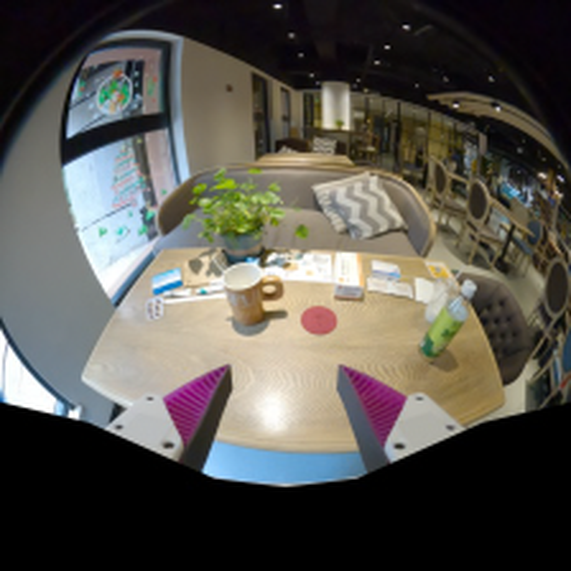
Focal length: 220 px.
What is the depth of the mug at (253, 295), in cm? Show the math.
Real size: about 13.1 cm
Edges: (253, 266), (253, 322)
Size in the image = 322 - 266 = 56 px
Distance = focal length * real size / size in the image = 220 * 13.1 / 56 = 51.5 cm
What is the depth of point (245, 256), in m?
0.69
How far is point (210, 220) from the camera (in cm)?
61.8
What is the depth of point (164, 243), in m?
1.25
